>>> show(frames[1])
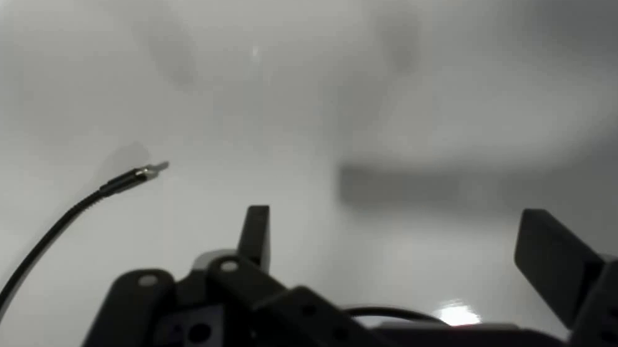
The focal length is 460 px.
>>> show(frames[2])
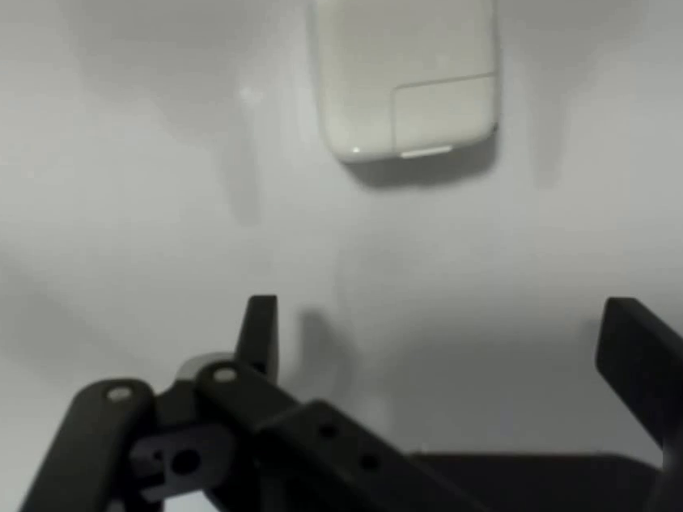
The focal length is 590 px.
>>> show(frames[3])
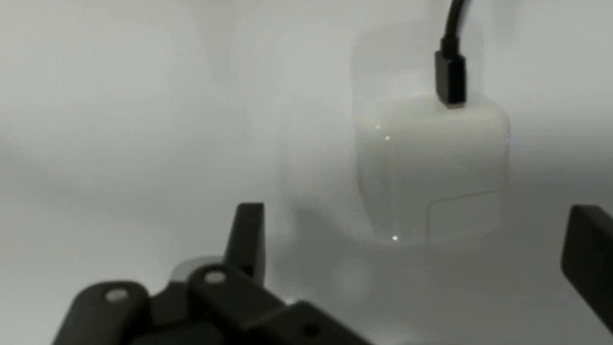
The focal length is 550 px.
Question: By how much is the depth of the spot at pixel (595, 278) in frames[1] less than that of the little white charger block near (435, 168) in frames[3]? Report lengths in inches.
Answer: 2.1 inches

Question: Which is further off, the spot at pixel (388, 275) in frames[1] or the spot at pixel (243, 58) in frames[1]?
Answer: the spot at pixel (388, 275) in frames[1]

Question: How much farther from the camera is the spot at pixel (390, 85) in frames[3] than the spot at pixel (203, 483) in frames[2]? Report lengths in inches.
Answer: 3.0 inches

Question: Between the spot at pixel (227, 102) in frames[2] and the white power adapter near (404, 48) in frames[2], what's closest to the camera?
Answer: the white power adapter near (404, 48) in frames[2]

